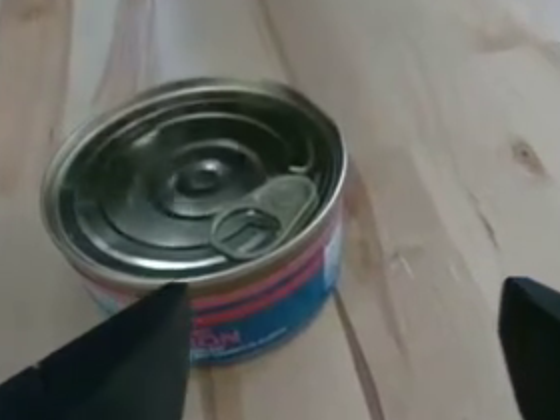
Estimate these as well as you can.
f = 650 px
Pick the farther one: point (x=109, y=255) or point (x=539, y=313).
point (x=109, y=255)
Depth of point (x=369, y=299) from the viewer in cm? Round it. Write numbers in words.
twenty centimetres
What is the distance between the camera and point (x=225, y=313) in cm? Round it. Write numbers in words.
seventeen centimetres
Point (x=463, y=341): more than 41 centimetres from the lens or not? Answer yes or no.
no
